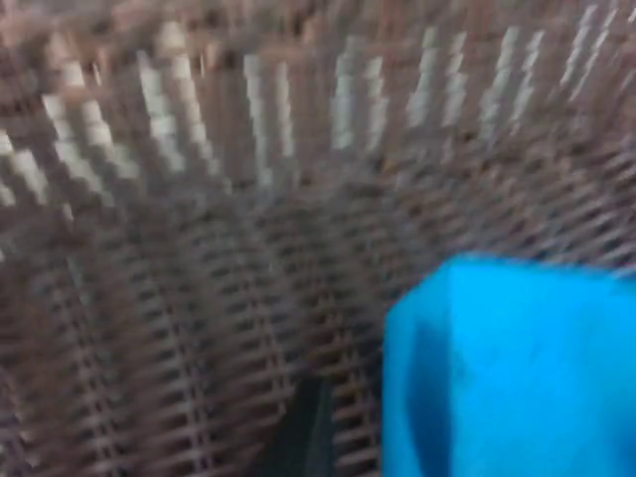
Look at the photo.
* **depth at pixel (x=86, y=359) (centimeters):** 16.0
* **pixel (x=84, y=348) depth value (centimeters):** 16.1
* **sensor-to-pixel (x=444, y=396) distance (centimeters):** 11.5
